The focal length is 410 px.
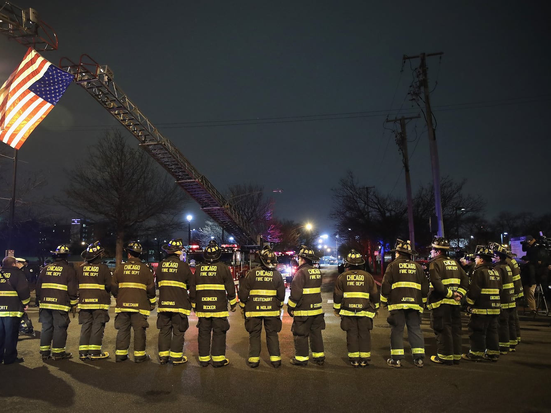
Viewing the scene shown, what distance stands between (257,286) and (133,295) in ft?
7.16

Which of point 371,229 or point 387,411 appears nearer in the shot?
point 387,411

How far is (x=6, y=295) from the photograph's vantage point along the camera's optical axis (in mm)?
7093

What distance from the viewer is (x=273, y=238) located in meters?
53.2

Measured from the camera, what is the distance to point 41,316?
286 inches

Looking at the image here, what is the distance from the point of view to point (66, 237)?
77559 millimetres

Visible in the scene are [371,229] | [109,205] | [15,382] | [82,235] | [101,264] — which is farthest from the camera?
[82,235]

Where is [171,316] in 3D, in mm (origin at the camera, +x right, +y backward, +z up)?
(-1793, -6976, -1898)

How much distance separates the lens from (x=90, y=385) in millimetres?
5677

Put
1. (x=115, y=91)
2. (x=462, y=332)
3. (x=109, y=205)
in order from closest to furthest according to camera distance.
(x=462, y=332)
(x=115, y=91)
(x=109, y=205)

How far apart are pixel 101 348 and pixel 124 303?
178cm

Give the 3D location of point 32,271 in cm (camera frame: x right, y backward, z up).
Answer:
(-1534, -2545, -414)

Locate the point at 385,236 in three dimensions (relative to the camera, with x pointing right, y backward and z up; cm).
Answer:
(1003, -3716, -277)

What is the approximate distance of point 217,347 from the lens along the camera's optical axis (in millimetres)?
6638

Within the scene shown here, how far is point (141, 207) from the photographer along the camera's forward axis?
3016 centimetres

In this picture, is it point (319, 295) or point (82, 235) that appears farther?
point (82, 235)

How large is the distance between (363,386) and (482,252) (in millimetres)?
3718

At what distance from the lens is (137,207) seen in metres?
30.0

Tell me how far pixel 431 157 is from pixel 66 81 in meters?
14.3

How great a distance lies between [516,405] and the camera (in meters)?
4.98

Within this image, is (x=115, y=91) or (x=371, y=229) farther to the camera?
(x=371, y=229)

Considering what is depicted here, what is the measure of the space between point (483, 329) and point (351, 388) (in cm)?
299

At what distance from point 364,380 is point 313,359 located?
47.4 inches
